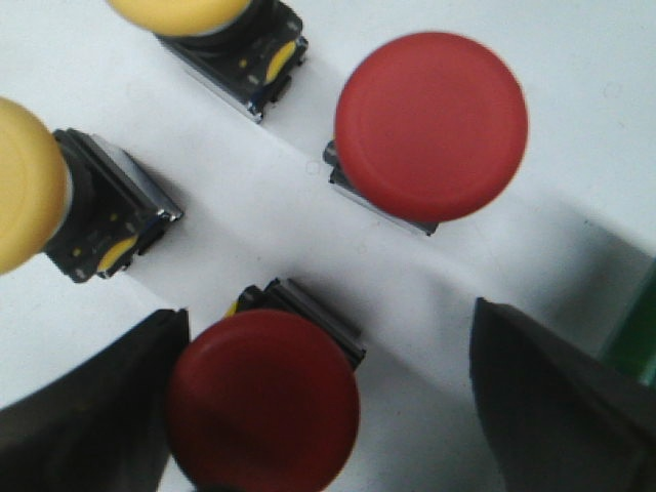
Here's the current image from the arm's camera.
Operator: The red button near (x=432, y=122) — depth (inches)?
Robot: Estimated at 3.9 in.
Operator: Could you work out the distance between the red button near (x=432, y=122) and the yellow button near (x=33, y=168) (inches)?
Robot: About 3.1 in.
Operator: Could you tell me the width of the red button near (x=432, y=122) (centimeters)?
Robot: I'd say 3.8 cm.
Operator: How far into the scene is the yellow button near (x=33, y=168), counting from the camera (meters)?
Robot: It's roughly 0.101 m from the lens.
